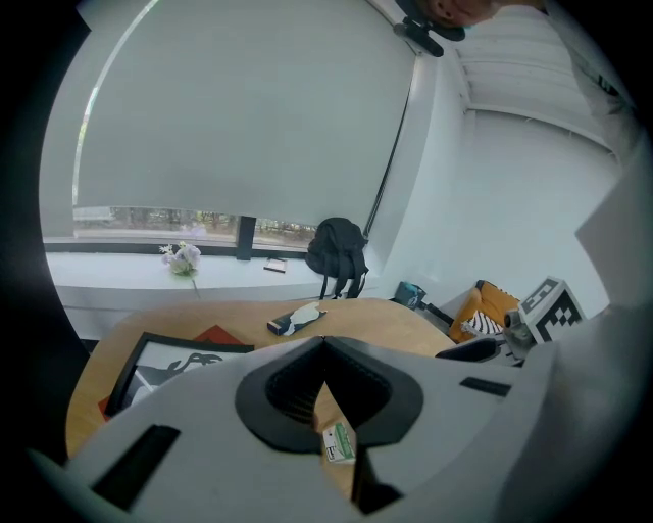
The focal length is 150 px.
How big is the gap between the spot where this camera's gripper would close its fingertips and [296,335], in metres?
0.268

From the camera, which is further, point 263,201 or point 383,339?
point 263,201

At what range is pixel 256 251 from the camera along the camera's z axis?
802 mm

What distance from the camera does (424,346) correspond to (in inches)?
15.86

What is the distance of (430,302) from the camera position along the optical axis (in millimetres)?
1641

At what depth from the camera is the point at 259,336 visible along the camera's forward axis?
12.04 inches

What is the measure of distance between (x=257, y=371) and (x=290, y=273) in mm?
727

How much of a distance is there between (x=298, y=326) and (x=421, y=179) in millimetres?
1231

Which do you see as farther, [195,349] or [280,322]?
[280,322]

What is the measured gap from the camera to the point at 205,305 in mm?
325

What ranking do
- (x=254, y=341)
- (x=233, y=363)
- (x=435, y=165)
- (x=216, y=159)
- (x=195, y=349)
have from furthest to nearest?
(x=435, y=165)
(x=216, y=159)
(x=254, y=341)
(x=195, y=349)
(x=233, y=363)

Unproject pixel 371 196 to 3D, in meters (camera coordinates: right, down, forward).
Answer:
(0.361, -0.494, 1.049)

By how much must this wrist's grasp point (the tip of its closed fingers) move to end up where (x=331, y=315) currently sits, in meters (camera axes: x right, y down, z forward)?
(0.017, 0.102, 0.341)

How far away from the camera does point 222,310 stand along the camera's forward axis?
337mm

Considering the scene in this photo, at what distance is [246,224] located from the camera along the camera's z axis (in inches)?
26.69

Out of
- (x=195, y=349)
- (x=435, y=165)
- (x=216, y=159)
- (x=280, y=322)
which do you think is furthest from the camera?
(x=435, y=165)

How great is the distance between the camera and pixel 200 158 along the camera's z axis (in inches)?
16.84

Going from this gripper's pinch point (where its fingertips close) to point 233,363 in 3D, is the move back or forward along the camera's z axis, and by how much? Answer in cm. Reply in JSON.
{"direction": "back", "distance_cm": 4.4}

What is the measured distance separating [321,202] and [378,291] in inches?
33.37

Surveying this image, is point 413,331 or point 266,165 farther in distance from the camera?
point 266,165

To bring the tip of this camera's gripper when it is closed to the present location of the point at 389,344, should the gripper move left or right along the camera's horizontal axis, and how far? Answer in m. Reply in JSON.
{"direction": "right", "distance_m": 0.181}

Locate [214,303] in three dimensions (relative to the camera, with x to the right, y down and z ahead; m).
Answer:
(-0.279, 0.104, 0.344)

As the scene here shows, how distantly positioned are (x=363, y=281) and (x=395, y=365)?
3.166 feet

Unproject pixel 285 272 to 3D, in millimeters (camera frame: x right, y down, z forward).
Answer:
(-189, 43, 759)

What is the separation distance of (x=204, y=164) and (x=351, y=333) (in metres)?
0.788

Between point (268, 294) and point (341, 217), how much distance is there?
65.4 centimetres

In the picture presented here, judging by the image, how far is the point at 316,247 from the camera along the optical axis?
853mm
